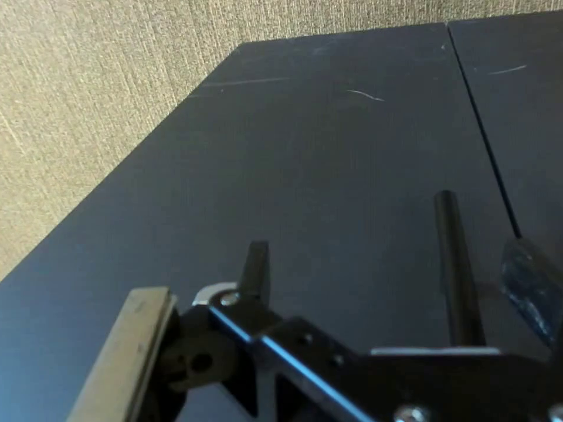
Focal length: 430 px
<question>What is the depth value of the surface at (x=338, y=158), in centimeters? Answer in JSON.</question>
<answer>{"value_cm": 36.2}</answer>
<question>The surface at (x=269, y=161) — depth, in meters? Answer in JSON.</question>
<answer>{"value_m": 0.381}</answer>
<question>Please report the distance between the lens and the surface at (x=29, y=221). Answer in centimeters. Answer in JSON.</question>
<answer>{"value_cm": 128.4}</answer>
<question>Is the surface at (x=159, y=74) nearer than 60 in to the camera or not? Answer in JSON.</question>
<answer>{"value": true}</answer>
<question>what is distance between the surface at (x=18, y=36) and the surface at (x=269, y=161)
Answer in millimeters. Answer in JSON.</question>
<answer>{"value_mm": 832}</answer>
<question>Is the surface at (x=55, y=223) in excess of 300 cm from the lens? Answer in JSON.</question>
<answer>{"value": false}</answer>
